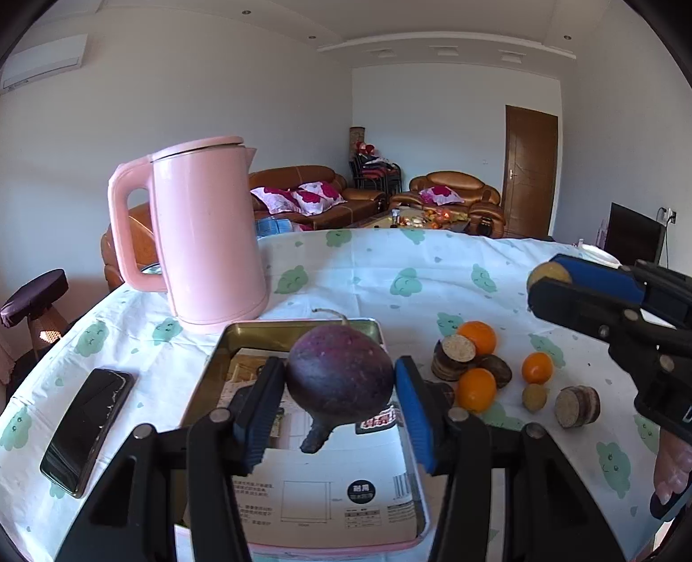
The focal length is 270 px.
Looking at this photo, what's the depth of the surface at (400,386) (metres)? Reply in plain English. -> The range from the camera to the surface at (400,386) is 0.106 m.
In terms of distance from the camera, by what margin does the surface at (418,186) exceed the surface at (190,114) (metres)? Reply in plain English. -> Depth-wise, the surface at (418,186) exceeds the surface at (190,114) by 1.868 m.
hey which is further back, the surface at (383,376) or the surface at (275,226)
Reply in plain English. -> Comparing how far the surface at (383,376) and the surface at (275,226) are from the camera, the farther is the surface at (275,226).
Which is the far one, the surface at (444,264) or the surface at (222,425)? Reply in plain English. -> Of the surface at (444,264) and the surface at (222,425), the one sitting further away is the surface at (444,264).
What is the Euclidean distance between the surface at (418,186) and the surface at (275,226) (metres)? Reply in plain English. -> Measured point to point, the surface at (418,186) and the surface at (275,226) are 2.851 m apart.
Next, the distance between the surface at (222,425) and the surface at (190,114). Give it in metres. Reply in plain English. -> From the surface at (222,425) to the surface at (190,114) it is 2.827 m.
